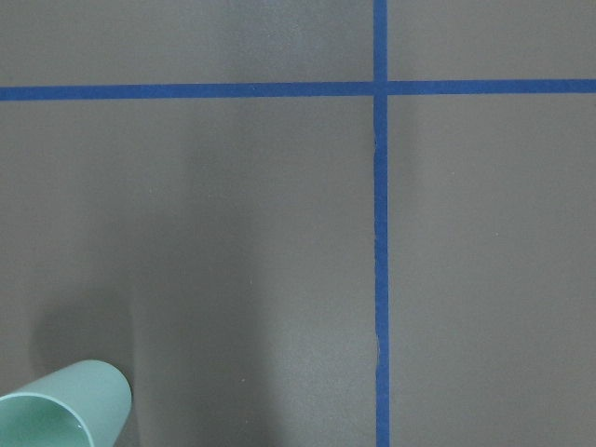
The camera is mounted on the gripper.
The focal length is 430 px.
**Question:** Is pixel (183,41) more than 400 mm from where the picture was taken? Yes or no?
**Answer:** no

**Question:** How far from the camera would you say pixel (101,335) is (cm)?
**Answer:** 31.7 cm or so.

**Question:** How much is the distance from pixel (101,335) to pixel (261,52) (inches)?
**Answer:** Roughly 9.4 in in a straight line.

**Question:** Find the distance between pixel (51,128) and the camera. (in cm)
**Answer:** Pixel (51,128) sits about 31.2 cm away.

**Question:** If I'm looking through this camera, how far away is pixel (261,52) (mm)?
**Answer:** 311 mm, roughly.

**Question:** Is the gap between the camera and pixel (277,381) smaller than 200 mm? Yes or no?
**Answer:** no

